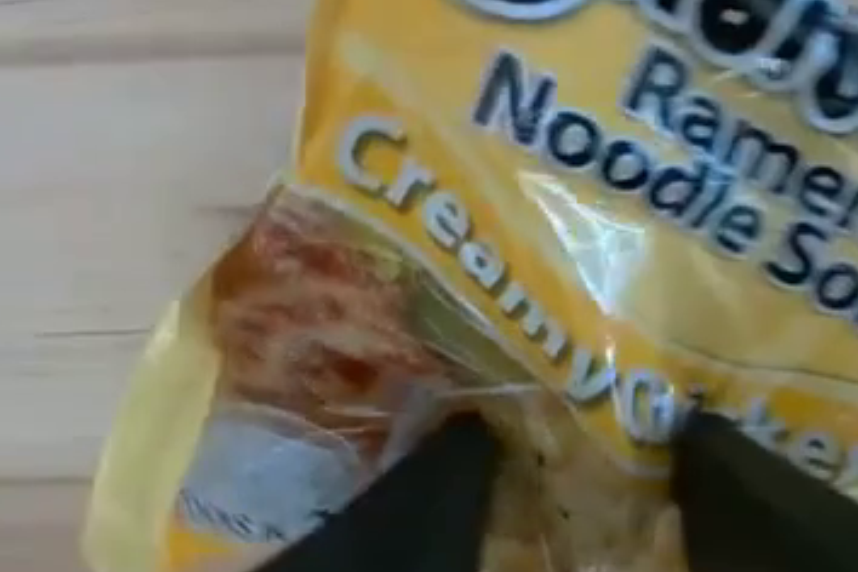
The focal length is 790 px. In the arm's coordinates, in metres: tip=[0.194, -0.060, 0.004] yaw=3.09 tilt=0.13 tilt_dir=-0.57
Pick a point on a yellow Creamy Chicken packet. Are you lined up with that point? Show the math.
Yellow Creamy Chicken packet: pixel (696, 238)
Where the gripper would land: (584, 448)
Offset right in the image ≈ 0.012 m
Offset up in the image ≈ 0.033 m
Image right, in the arm's axes = (cos(yaw), sin(yaw)) = (cos(3.09), sin(3.09)) = (-0.999, 0.052)
Image up, in the arm's axes = (-sin(yaw), cos(yaw)) = (-0.052, -0.999)
Move = offset right · image right + offset up · image up = 0.012 · (-0.999, 0.052) + 0.033 · (-0.052, -0.999) = (-0.014, -0.032) m
New position = tip + move = (0.194, -0.060) + (-0.014, -0.032) = (0.180, -0.092) m
Distance to move = √((-0.014)² + (-0.032)²) = 0.035 m
Lined up (within 0.02 m)? 0.035 ≥ 0.02, so no
